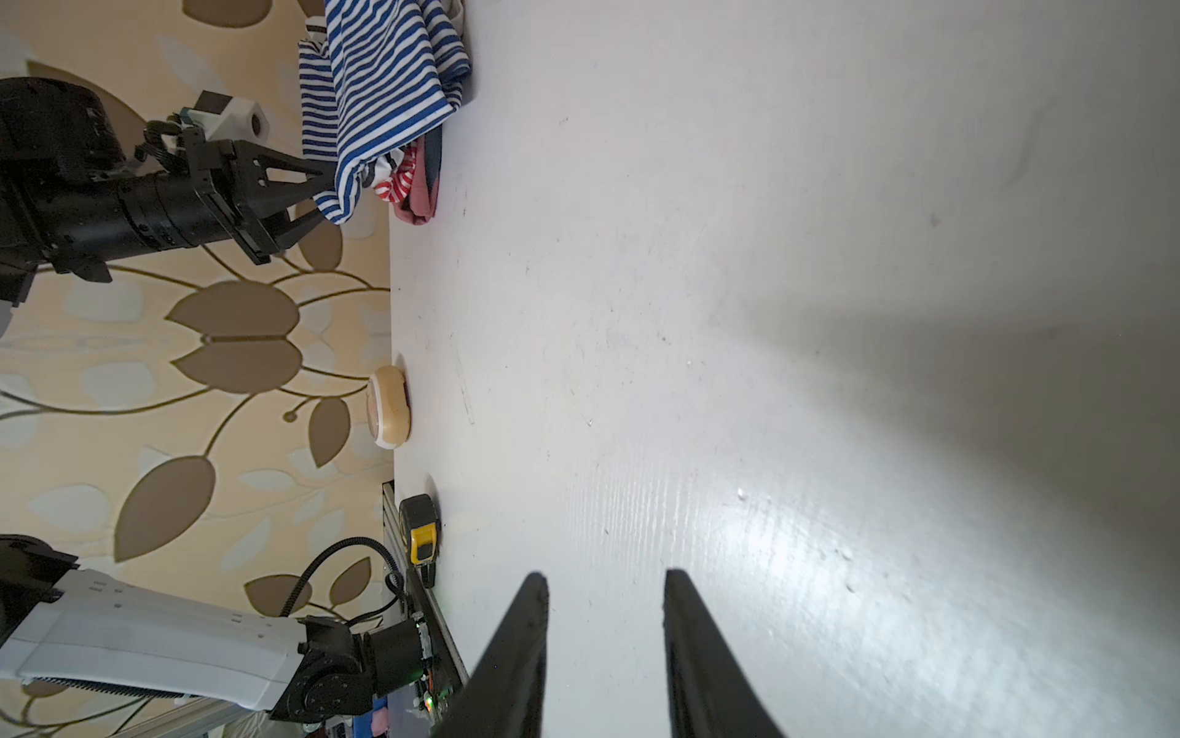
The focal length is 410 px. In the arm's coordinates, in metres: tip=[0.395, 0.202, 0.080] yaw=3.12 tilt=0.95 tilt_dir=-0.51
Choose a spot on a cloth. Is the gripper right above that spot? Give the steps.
Cloth: at (383, 75)
Going straight down, the gripper lands at: (761, 515)
Offset right in the image ≈ -0.308 m
Offset up in the image ≈ 0.249 m
Image right, in the arm's axes = (cos(yaw), sin(yaw)) = (cos(3.12), sin(3.12)) = (-1.000, 0.022)
Image up, in the arm's axes = (-sin(yaw), cos(yaw)) = (-0.022, -1.000)
Move = offset right × image right + offset up × image up = -0.308 × (-1.000, 0.022) + 0.249 × (-0.022, -1.000) = (0.303, -0.256) m
Target = tip + move = (0.395, 0.202) + (0.303, -0.256) = (0.698, -0.054) m
Distance to move = √(0.303² + (-0.256)²) = 0.397 m
Lined up (within 0.02 m)? 0.397 ≥ 0.02, so no
